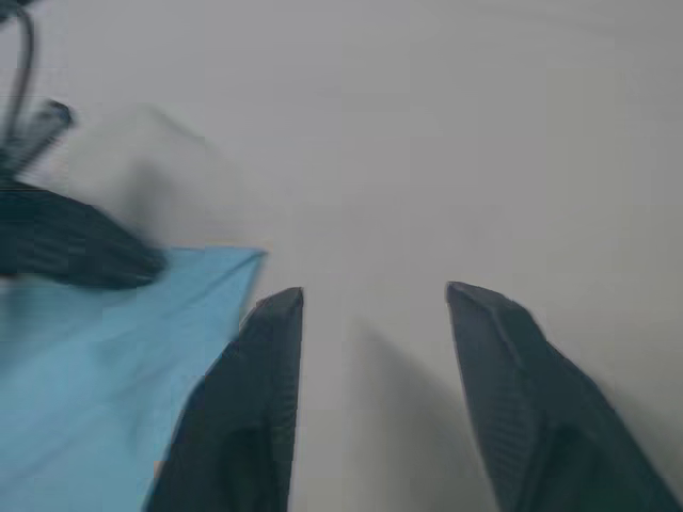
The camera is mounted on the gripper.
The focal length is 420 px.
(1) Which of point 145,338 or point 476,353 is the shorter distance from the camera?
Solution: Point 476,353
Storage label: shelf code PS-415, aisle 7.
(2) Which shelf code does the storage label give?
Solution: The label gives shelf code PS-415.
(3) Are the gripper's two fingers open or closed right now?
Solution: Open
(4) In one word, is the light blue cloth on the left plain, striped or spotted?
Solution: Plain
(5) From point 164,127, how far is the spot at 108,364? No need to be exact.
Solution: 163 millimetres
(6) Given the spot at 108,364 and point 267,386, return the one closer to the camera.
Solution: Point 267,386
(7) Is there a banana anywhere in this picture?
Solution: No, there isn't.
